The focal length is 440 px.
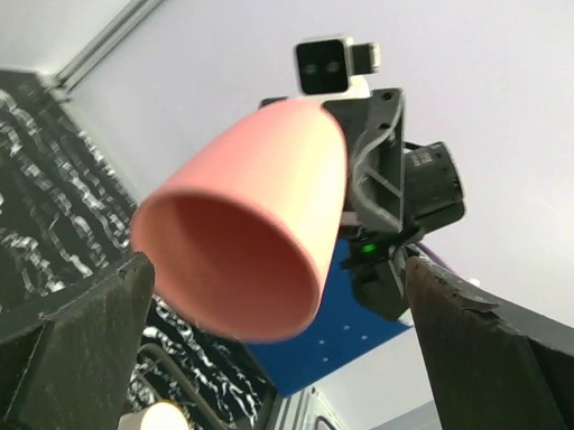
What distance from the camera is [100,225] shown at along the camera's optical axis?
2.213 ft

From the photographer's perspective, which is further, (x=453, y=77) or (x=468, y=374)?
(x=453, y=77)

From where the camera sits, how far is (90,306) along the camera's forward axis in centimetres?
9.8

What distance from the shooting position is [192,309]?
179mm

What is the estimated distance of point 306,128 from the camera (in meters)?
0.194

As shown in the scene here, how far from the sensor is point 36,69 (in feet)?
2.479

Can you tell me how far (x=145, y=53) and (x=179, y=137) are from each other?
0.165 meters

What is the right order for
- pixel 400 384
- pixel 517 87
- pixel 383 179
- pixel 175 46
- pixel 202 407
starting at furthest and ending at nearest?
pixel 400 384
pixel 175 46
pixel 517 87
pixel 202 407
pixel 383 179

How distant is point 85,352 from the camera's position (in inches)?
3.80

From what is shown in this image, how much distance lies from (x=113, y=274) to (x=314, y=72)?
26.7 cm

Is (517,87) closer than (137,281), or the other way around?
(137,281)

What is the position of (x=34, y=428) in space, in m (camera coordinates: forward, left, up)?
(0.077, 0.045, -0.038)

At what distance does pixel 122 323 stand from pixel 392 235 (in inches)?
11.90

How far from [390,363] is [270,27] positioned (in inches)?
27.36

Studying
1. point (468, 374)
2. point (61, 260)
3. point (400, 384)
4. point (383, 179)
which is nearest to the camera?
point (468, 374)

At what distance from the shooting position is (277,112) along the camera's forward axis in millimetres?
200

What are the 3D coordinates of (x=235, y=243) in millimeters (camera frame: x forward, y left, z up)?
(190, 22, -12)

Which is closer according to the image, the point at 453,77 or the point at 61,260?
the point at 61,260

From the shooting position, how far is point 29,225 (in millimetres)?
564

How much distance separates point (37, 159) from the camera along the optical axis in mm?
641

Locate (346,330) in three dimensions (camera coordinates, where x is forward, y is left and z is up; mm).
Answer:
(764, -104, -202)

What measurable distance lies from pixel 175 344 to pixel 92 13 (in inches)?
22.09

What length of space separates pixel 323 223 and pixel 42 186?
1.913ft
